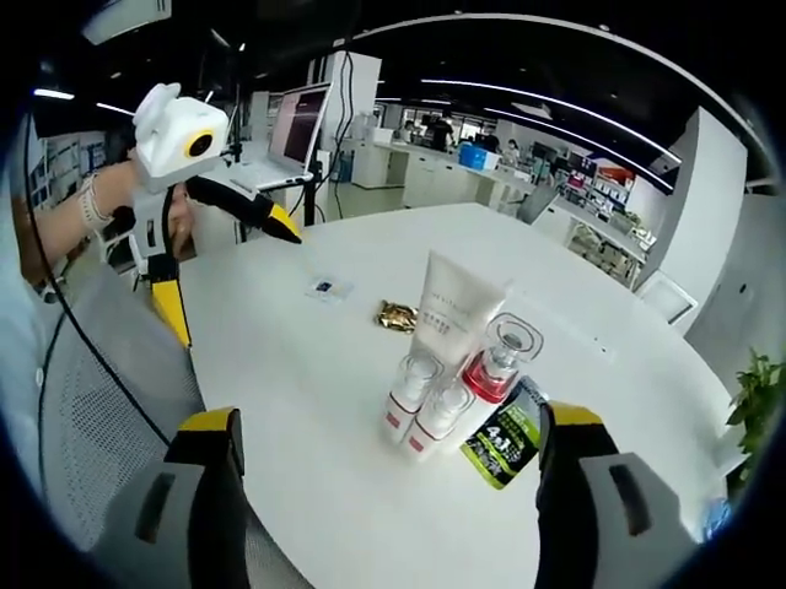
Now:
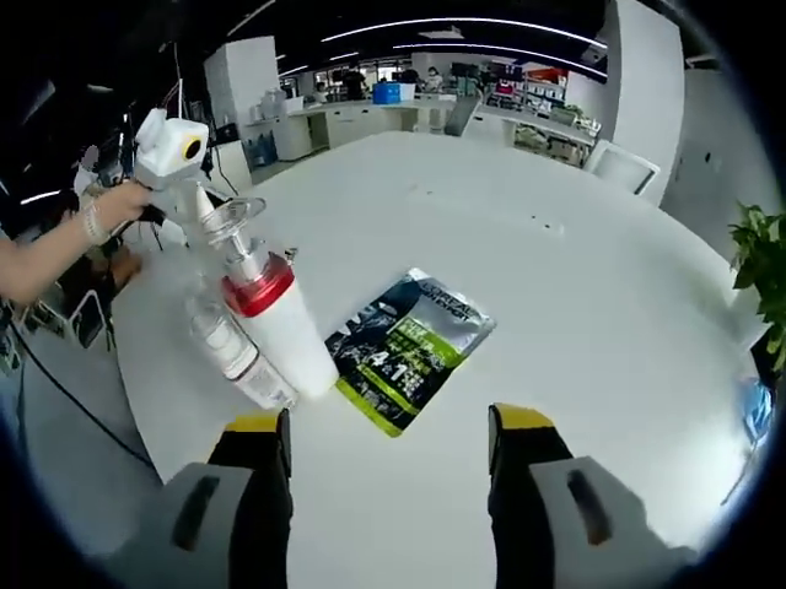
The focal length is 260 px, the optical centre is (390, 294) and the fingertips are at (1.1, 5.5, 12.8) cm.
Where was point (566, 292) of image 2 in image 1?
[606, 407]
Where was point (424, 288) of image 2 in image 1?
[524, 383]
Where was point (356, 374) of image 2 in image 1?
[475, 439]
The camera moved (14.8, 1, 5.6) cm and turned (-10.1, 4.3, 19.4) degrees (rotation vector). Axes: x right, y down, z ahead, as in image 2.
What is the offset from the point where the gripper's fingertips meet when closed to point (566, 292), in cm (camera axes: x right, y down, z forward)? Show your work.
Same point in image 1: (606, 407)
Lens distortion: too large to triangulate
Estimated depth ≈ 26.7 cm
Right of the camera ≈ 21.8 cm
Down from the camera ≈ -0.2 cm
Offset = (right, down, depth) - fingertips = (21.8, -0.2, 26.7) - (1.1, 5.5, 12.8) = (20.7, -5.7, 13.9) cm
If I closed now, would that point be between the fingertips? no
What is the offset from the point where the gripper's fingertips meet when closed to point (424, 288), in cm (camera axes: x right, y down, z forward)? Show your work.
Same point in image 1: (524, 383)
Lens distortion: too large to triangulate
Estimated depth ≈ 28.4 cm
Right of the camera = (x - centre x) × depth / focal length = (424 - 390) × 28.4 / 260 = 3.7 cm
Down from the camera = (y - centre y) × depth / focal length = (288 - 294) × 28.4 / 260 = -0.7 cm
Offset = (right, down, depth) - fingertips = (3.7, -0.7, 28.4) - (1.1, 5.5, 12.8) = (2.6, -6.2, 15.6) cm
If I closed now, would that point be between the fingertips? no
